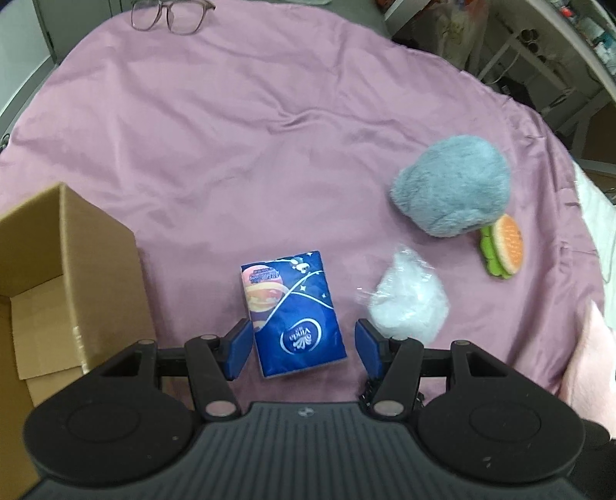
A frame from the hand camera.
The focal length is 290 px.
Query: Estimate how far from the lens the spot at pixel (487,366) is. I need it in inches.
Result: Estimated at 2.9 in.
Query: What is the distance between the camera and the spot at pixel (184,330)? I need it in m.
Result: Roughly 0.173 m from the viewpoint.
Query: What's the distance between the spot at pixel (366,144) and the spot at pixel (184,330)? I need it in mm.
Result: roughly 217 mm
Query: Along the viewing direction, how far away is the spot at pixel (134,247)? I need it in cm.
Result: I'd estimate 15.7 cm.
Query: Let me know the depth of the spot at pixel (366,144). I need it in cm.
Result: 24.6 cm.
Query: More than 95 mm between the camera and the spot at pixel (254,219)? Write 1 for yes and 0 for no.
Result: 1
